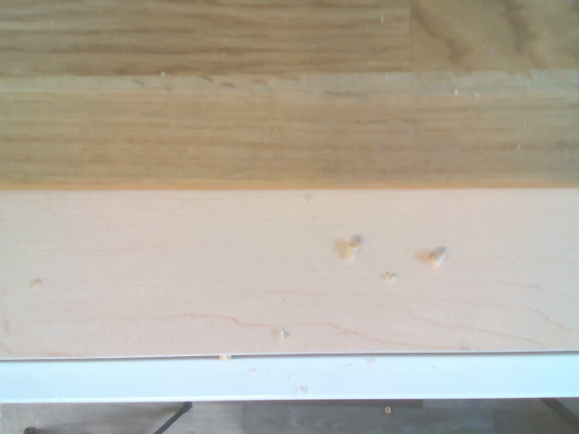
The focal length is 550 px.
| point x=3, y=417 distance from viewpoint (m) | 0.583 |
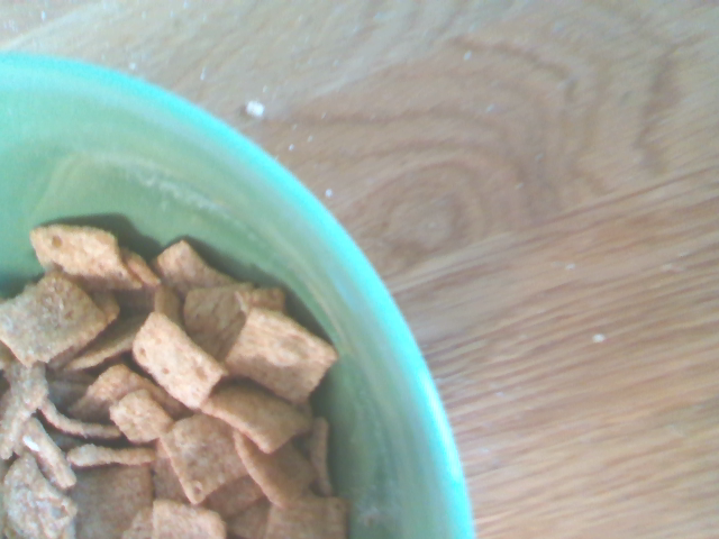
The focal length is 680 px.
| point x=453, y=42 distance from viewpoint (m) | 0.172 |
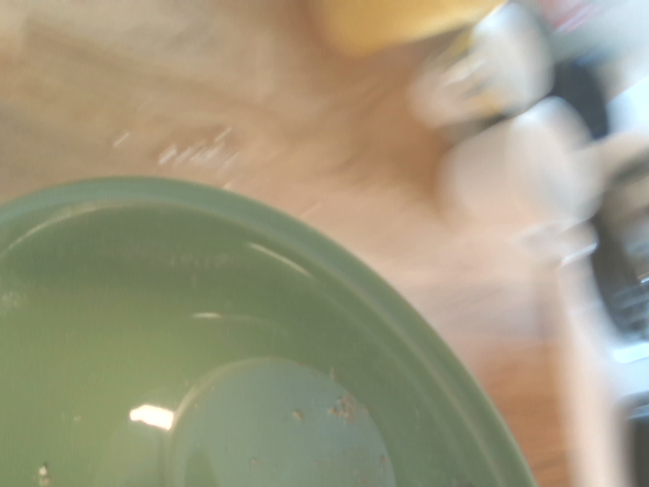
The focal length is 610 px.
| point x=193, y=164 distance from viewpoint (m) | 0.375 |
